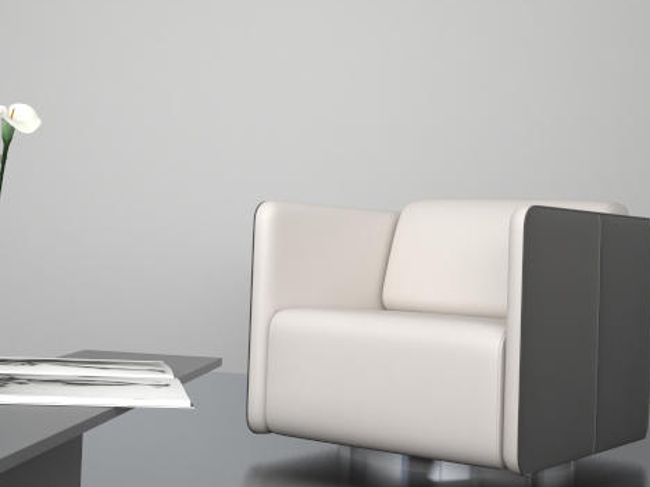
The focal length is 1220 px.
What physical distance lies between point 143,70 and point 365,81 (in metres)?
0.96

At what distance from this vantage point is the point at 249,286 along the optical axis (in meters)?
5.10

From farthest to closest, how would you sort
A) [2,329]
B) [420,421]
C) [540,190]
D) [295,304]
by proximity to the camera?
[2,329], [540,190], [295,304], [420,421]

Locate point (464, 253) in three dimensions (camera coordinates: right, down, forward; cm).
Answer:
(39, 3, 353)

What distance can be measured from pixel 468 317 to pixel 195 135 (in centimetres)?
220

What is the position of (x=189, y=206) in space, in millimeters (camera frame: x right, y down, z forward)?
(-573, -159, 5138)

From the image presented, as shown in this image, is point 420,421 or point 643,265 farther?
point 643,265

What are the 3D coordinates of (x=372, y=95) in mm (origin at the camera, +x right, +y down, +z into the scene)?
(194, -611, 5029)

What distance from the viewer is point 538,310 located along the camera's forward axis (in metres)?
2.85

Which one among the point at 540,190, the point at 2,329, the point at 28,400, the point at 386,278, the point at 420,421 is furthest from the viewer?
the point at 2,329

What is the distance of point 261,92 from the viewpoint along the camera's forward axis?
5095mm

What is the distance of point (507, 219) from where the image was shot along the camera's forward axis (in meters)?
3.51

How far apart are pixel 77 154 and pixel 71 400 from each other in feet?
12.0

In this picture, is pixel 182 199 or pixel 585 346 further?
pixel 182 199

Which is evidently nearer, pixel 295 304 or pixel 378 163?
pixel 295 304

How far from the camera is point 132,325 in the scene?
517cm

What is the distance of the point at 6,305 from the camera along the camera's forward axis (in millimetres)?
5251

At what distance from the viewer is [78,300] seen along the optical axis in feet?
17.1

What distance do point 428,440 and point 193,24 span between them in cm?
275

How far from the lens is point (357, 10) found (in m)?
5.04

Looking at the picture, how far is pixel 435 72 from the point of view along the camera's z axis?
4994 millimetres

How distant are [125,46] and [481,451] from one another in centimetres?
294

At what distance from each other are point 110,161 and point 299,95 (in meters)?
0.86
